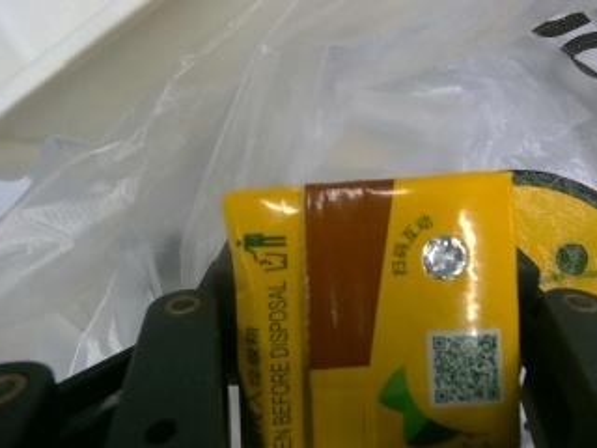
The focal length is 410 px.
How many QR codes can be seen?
Just one.
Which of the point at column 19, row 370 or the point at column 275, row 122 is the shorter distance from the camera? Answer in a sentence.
The point at column 19, row 370 is nearer.
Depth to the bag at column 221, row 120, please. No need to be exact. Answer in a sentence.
That's 7 inches.
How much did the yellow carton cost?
The photo can't tell me that.
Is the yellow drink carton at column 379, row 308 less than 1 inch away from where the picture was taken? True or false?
False
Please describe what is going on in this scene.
A dark gripper is around a yellow carton with a brown patch, a QR code and some printed text. Behind it is a crinkled, see-through plastic bag with some black and yellow printing, and a pale surface shows in the top left corner.
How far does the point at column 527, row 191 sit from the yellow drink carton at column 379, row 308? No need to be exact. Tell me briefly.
Straight line: 5 inches.
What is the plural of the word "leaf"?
Leaves.
